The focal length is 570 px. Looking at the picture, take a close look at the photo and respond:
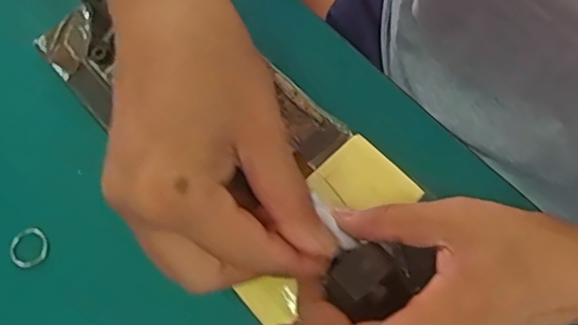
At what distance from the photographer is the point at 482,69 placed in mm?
352

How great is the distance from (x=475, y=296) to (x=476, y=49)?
17.1cm

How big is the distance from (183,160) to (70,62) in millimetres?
193

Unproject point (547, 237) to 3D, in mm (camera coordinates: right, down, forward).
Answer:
(116, 33, 245)

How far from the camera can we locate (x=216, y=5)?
0.220 metres

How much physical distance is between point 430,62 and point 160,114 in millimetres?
255

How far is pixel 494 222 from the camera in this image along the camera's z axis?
25.6 cm

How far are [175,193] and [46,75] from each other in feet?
0.909

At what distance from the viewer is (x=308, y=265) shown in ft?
0.825

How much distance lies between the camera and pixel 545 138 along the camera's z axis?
335 millimetres

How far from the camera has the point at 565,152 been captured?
0.324 meters

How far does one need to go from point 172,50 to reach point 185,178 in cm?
4.8

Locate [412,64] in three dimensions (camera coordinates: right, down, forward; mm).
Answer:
(96, -75, 427)

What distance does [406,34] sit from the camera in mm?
418

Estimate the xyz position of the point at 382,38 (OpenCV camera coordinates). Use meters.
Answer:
(0.081, -0.105, 0.472)

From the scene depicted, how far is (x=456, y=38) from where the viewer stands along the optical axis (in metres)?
0.347

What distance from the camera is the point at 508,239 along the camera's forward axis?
24.8cm
